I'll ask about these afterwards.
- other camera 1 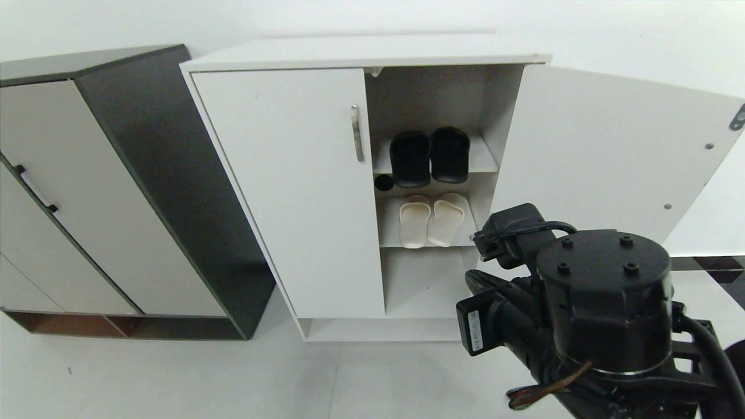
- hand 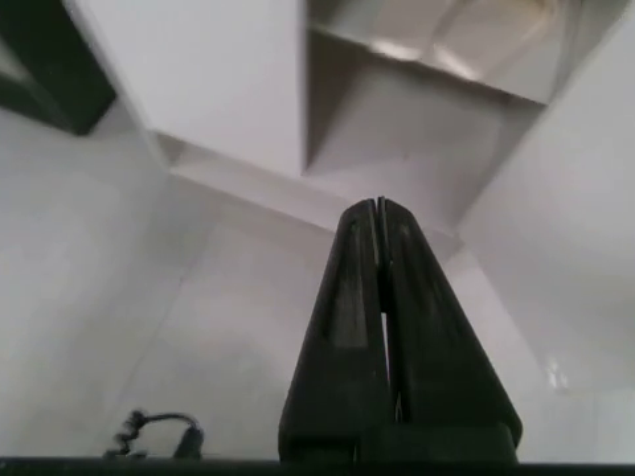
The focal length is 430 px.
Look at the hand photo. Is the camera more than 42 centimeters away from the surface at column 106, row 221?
Yes.
